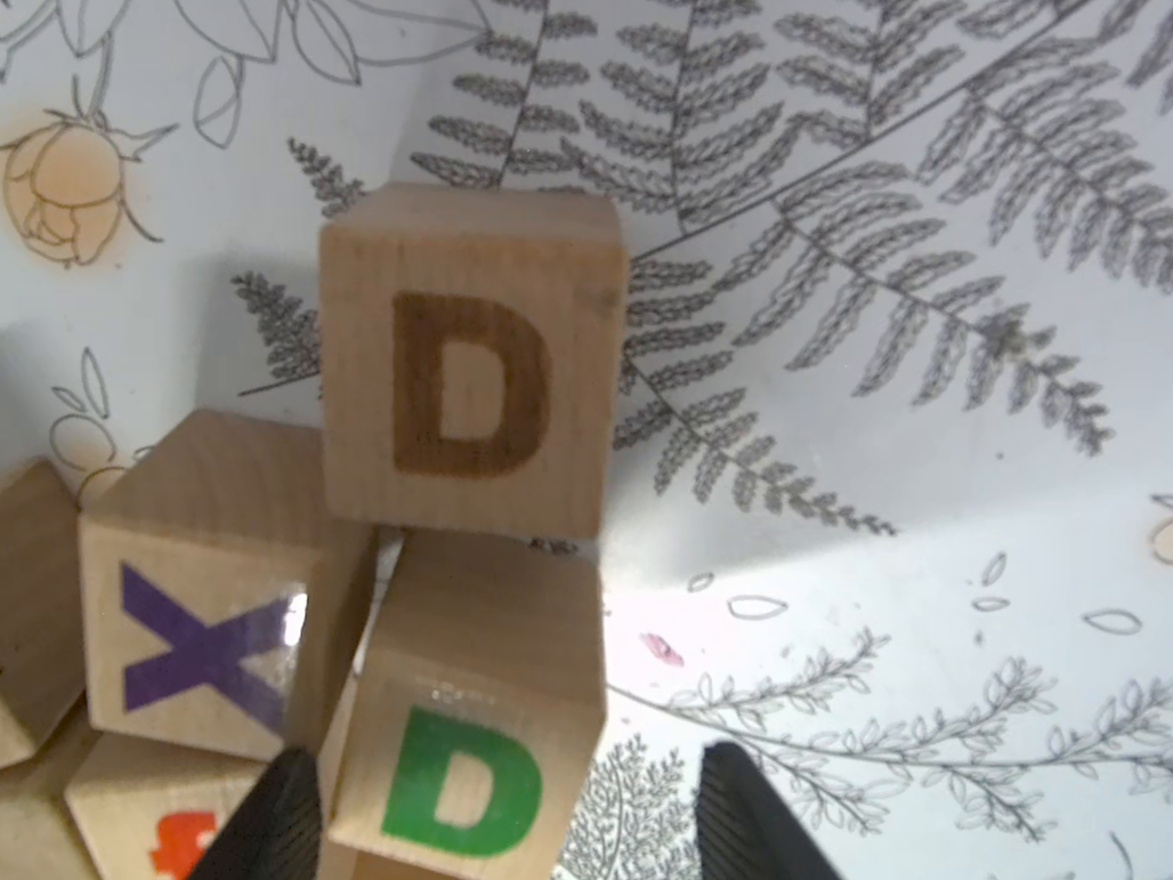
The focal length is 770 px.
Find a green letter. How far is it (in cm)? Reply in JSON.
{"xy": [438, 737], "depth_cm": 9.1}
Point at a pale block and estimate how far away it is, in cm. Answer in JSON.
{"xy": [226, 571], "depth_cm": 8.7}
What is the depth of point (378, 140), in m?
0.099
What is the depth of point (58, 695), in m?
0.105
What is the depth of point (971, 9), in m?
0.089
